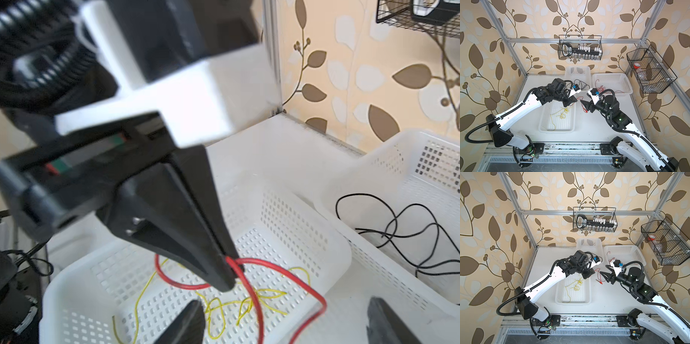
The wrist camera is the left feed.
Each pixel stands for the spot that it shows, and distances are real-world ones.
- Length of the straight line joining the spot at column 271, row 242 and the spot at column 277, row 200?
- About 0.087 meters, straight-line.
- What distance is the spot at column 213, row 48 from the camera at?
- Roughly 0.067 meters from the viewpoint.
- Estimate how far from the lens the spot at column 361, row 173 is.
- It's 0.451 meters away.
- Which is the more faraway one, the spot at column 131, row 128 or the spot at column 121, row 24?
- That would be the spot at column 131, row 128.
- Of the spot at column 271, row 242 and the spot at column 171, row 68, which lies nearer to the camera?
- The spot at column 171, row 68 is closer.
- what depth is the spot at column 277, row 200 at
- 0.444 meters from the camera.
